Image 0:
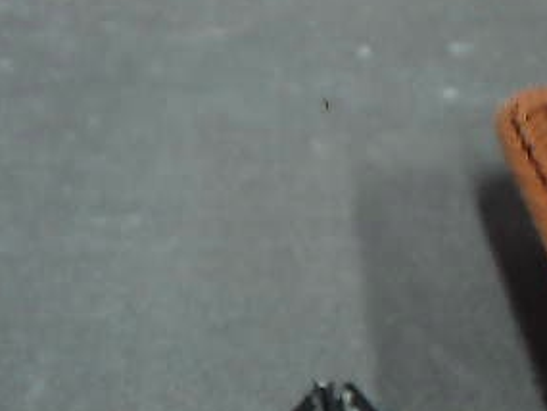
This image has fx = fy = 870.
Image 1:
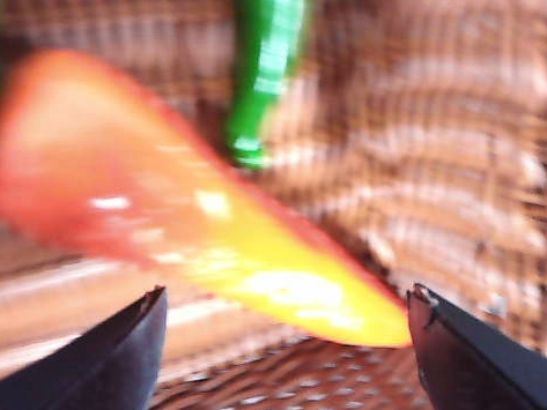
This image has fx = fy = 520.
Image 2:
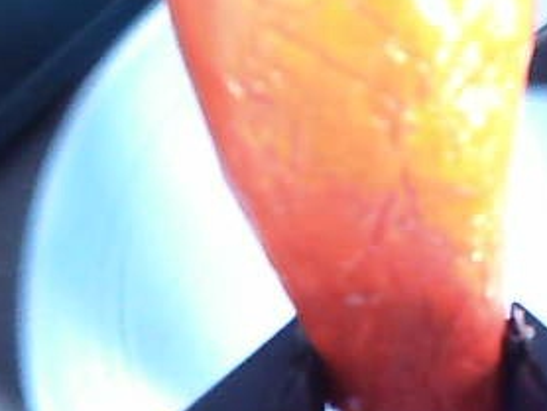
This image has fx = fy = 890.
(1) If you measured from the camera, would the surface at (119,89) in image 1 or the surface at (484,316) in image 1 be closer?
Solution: The surface at (119,89) in image 1.
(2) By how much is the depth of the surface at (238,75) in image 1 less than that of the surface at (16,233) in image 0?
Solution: 27.5 cm.
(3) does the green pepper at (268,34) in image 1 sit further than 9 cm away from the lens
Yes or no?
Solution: Yes.
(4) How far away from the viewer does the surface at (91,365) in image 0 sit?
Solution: Approximately 33.5 cm.
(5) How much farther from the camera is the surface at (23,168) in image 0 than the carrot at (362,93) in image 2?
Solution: 38.3 cm.
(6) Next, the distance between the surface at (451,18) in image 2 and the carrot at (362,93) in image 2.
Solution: Approximately 1.1 cm.
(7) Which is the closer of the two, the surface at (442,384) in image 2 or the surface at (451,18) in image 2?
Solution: The surface at (451,18) in image 2.
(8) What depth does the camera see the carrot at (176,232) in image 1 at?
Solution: Approximately 12.3 cm.
